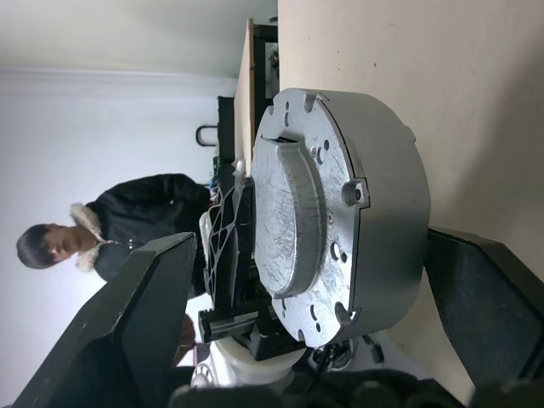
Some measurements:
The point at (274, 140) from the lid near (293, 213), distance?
33 millimeters

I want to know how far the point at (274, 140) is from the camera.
118 millimeters

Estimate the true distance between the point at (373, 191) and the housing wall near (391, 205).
6 millimeters

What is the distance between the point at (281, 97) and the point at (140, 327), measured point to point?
86 millimeters

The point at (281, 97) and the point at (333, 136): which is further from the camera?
the point at (281, 97)

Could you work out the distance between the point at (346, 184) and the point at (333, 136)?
13 millimeters

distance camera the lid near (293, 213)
98 millimeters

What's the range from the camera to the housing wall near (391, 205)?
84 millimeters

